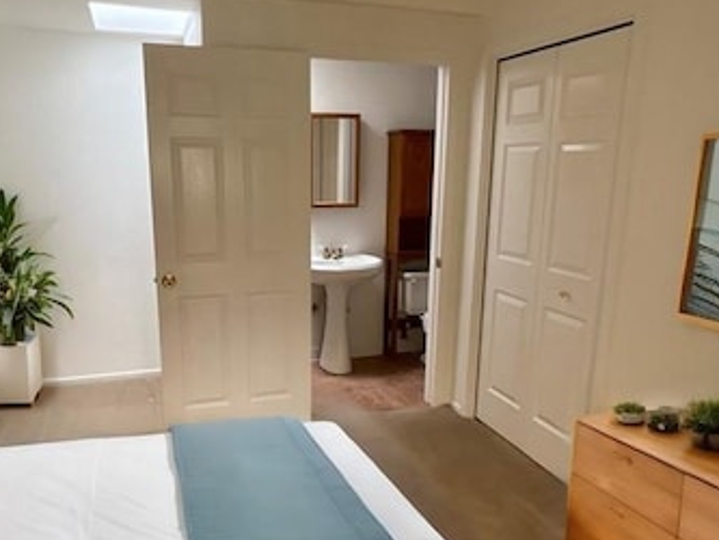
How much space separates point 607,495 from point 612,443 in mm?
185

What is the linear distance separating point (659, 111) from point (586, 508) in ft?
5.01

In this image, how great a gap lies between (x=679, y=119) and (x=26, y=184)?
3.64 m

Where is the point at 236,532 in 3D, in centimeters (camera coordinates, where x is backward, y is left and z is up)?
(-161, 36, -76)

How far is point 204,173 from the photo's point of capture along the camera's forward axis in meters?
2.96

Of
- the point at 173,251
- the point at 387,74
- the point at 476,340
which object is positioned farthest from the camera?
the point at 387,74

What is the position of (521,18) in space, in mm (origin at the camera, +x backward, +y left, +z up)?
(-3057, -817, 1291)

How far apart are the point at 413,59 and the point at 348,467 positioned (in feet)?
7.51

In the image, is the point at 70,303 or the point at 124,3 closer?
the point at 124,3

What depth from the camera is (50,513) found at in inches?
66.6

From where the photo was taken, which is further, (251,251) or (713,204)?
(251,251)

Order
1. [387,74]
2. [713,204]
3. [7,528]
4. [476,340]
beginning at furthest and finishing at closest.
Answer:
[387,74] > [476,340] > [713,204] > [7,528]

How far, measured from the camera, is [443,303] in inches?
143

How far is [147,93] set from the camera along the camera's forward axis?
2790mm

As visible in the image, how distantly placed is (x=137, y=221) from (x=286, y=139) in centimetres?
150

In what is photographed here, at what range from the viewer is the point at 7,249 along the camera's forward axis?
3.40 metres

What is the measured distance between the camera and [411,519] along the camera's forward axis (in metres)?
1.79

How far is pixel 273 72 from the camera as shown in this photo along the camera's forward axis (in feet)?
9.79

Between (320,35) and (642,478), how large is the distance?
2511 mm

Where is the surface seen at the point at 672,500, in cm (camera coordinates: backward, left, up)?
(-177, -93, -69)

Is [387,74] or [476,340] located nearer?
[476,340]

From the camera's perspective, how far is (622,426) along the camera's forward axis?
205 cm

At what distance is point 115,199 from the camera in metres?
3.86
